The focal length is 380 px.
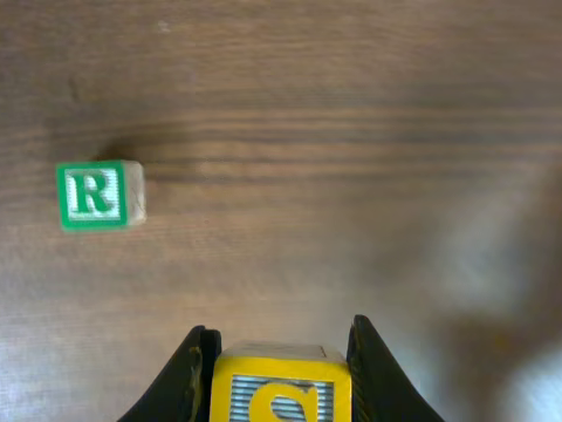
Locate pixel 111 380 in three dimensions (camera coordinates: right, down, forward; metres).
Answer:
(-0.095, 0.095, 0.208)

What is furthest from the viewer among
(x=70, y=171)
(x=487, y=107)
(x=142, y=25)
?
(x=487, y=107)

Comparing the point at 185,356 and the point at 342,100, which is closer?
the point at 185,356

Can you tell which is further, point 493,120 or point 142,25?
point 493,120

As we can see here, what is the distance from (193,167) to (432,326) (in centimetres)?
16.4

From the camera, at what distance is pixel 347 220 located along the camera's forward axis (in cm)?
21.2

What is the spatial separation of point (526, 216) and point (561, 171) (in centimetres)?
3.2

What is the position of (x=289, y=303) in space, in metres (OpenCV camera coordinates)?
(0.005, 0.051, 0.213)

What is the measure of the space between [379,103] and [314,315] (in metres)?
0.123

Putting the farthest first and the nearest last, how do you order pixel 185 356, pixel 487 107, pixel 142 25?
pixel 487 107
pixel 142 25
pixel 185 356

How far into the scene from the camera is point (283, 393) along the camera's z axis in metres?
0.079

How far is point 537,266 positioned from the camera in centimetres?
22.5

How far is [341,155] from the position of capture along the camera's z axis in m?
0.208

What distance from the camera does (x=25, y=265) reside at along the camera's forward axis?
0.648 feet

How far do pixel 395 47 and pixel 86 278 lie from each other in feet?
0.682

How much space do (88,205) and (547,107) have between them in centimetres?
24.8

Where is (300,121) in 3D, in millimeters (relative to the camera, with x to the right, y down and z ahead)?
(10, -48, 204)

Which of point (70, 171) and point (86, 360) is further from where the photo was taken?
point (86, 360)

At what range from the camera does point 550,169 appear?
220mm

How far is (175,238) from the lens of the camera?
20.4 centimetres

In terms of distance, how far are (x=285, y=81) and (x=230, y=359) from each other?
15.8 centimetres

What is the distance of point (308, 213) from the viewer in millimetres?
209

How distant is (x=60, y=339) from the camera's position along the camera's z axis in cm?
20.3
